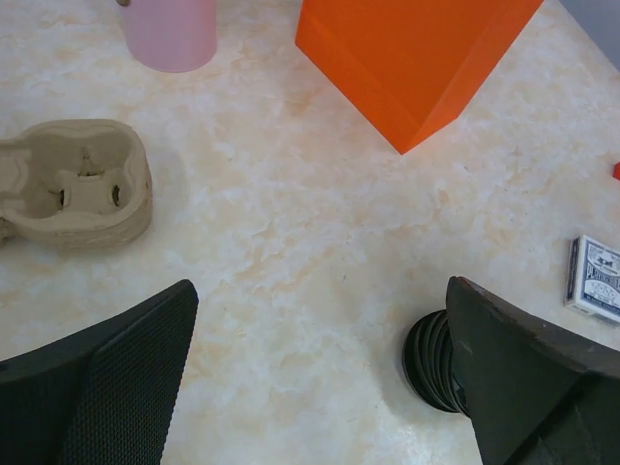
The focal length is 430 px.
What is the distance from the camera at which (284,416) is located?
37.6 centimetres

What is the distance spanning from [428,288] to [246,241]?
19.6cm

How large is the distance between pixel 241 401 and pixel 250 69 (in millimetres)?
381

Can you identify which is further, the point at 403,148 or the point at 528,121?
the point at 528,121

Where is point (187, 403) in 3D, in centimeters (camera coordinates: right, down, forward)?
(-10.3, 14.4, 36.6)

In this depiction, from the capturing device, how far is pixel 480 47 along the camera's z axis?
385mm

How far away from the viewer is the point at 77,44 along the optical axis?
1.638 ft

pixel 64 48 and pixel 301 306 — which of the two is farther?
pixel 64 48

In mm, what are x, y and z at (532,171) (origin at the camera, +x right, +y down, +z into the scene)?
(289, -79, 551)

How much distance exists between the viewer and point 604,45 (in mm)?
728

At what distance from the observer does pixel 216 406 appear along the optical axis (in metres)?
0.369

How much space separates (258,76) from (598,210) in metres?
0.466

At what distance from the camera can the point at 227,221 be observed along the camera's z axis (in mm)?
442

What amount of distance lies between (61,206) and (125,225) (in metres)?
0.077

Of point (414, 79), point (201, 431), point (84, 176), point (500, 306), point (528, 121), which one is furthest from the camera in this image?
point (528, 121)

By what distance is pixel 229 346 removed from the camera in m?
0.392

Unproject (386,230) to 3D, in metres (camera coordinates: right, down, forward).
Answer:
(0.084, -0.002, 0.473)

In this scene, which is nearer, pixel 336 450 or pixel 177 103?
pixel 336 450

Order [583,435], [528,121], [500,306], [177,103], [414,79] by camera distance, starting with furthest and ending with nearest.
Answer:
[528,121], [177,103], [414,79], [500,306], [583,435]

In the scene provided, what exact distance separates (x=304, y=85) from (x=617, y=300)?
44.1cm

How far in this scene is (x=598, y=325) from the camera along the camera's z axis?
472 millimetres

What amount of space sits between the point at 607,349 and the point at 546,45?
740 millimetres

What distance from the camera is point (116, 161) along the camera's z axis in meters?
0.388
